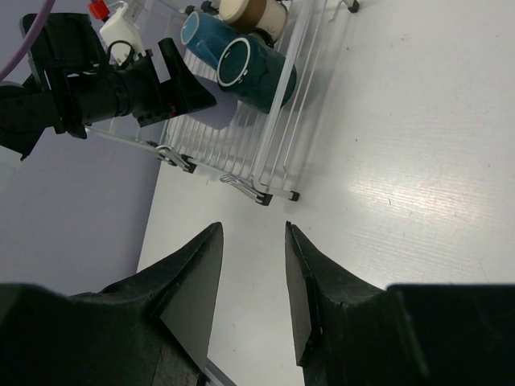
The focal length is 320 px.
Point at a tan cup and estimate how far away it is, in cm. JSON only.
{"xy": [245, 15], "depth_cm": 45.7}
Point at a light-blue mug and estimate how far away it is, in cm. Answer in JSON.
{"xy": [206, 35], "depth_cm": 49.0}
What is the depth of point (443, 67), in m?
0.363
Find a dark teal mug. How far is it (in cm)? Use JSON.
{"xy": [249, 71], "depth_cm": 41.1}
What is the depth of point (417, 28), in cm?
39.3
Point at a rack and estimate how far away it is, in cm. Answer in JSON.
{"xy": [260, 152], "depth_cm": 41.5}
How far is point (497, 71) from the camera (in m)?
0.324
